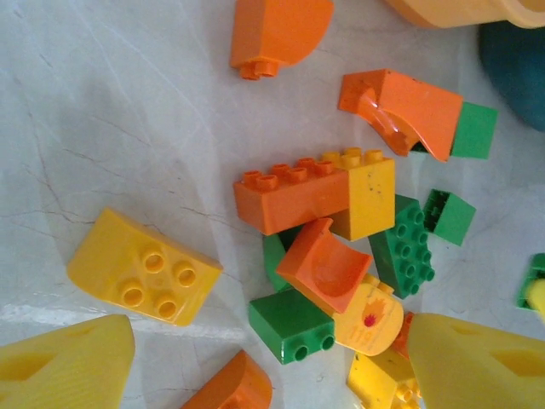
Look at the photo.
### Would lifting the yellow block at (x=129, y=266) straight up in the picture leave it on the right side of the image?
No

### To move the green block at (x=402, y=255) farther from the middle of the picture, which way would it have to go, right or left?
Right

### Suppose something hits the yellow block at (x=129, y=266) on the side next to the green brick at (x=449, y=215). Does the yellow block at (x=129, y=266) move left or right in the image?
Left

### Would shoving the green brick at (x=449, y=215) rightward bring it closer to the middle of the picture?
No

